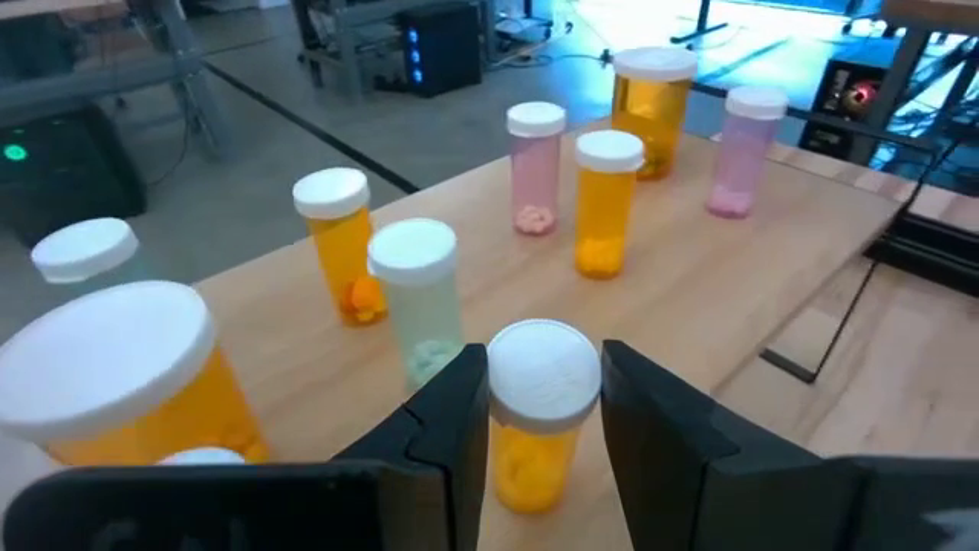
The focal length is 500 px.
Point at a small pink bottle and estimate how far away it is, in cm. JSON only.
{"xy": [536, 120], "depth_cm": 22.0}
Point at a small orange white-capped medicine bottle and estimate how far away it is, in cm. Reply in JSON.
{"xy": [545, 366], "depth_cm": 10.7}
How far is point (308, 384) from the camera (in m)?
0.184
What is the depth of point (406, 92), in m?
3.308
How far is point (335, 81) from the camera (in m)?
3.554
